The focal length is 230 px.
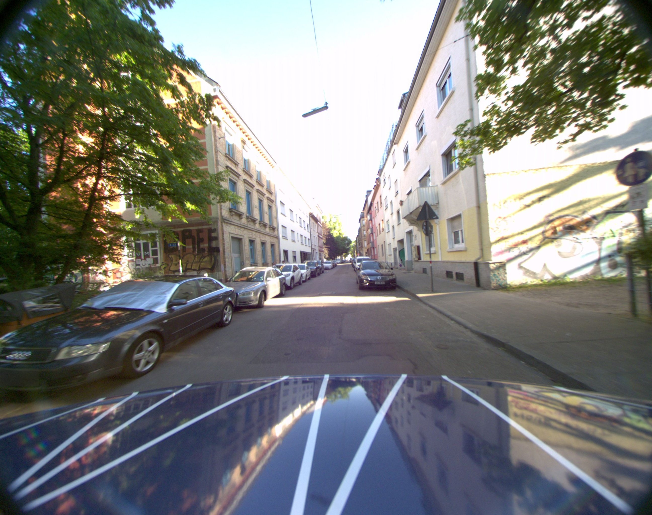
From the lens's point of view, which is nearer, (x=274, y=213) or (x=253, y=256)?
(x=253, y=256)

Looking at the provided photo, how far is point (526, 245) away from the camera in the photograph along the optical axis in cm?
762

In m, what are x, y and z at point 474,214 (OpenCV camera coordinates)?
(5.57, -1.72, 8.67)

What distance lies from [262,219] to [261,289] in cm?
1286

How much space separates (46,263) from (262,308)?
7224 mm

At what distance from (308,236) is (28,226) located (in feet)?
111

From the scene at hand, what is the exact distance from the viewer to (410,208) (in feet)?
44.2

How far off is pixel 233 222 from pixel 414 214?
11116 mm

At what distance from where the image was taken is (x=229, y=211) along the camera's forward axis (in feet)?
45.9

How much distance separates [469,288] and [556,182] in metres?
4.35

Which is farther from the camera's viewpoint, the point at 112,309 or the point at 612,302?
the point at 612,302

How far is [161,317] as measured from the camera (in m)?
4.06

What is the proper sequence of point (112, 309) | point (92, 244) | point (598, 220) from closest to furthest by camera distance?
point (112, 309)
point (598, 220)
point (92, 244)

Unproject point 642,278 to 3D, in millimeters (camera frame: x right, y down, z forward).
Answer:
(5162, 302, 3752)

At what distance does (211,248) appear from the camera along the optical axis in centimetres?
1290

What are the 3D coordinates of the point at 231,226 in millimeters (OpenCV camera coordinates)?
(-5908, -2043, 14161)

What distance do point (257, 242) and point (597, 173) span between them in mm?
17856

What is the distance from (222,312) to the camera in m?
6.00

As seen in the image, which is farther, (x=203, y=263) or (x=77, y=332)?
(x=203, y=263)

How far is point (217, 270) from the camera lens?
1288 cm

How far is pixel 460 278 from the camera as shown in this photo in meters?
9.83

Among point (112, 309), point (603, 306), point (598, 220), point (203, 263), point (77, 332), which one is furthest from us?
point (203, 263)

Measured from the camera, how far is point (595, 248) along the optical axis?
292 inches
